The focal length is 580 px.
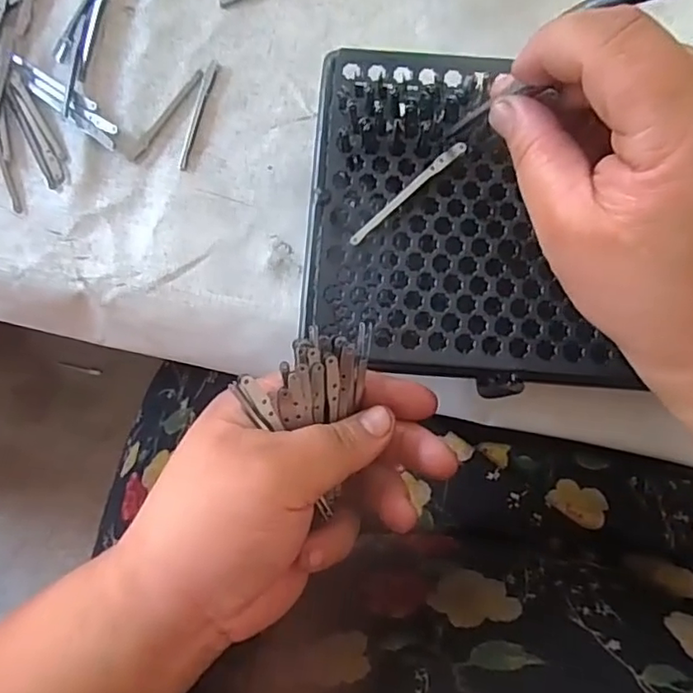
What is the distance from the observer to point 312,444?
0.214 meters

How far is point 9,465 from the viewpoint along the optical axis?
0.831 meters

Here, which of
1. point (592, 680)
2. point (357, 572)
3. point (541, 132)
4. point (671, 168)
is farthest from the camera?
point (357, 572)

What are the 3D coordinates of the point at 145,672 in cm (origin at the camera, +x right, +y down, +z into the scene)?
(-7.2, 11.6, 20.7)

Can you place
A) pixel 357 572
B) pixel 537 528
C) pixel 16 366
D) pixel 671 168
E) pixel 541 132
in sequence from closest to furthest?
1. pixel 671 168
2. pixel 541 132
3. pixel 357 572
4. pixel 537 528
5. pixel 16 366

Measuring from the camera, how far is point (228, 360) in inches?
13.13

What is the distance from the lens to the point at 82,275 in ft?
1.077

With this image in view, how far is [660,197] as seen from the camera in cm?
16.5

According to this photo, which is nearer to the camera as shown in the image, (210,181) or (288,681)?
(288,681)

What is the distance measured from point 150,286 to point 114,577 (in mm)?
169

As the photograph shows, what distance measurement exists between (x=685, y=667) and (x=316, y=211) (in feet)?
0.843

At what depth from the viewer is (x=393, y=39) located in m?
0.347

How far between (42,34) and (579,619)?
0.430 m

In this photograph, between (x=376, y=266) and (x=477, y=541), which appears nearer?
(x=376, y=266)

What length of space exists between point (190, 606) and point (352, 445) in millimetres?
81

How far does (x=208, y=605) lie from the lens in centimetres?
20.4

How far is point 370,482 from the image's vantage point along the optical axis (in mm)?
250

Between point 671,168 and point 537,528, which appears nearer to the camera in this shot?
point 671,168

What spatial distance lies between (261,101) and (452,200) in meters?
0.149

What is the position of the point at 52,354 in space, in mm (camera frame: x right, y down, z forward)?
(-421, 11, 831)

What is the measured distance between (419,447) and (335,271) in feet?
0.282

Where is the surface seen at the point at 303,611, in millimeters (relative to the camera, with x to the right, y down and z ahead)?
(-20, 122, 266)

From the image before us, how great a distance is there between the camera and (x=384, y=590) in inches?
10.93
